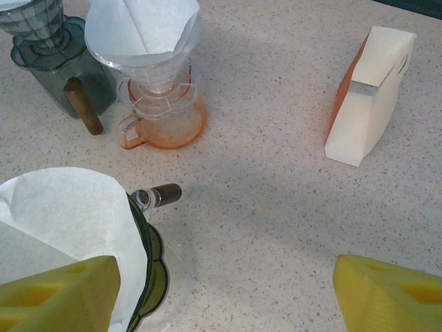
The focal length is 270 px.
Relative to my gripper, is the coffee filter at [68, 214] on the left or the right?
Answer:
left
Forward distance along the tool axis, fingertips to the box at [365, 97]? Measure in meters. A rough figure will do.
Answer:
0.35 m
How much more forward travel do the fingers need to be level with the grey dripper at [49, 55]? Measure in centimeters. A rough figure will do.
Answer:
27 cm
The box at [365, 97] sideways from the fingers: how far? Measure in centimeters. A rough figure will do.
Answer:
21 cm right
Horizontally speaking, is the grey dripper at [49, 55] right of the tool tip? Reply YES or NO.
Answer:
NO
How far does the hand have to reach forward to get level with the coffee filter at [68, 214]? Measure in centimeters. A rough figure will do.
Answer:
6 cm
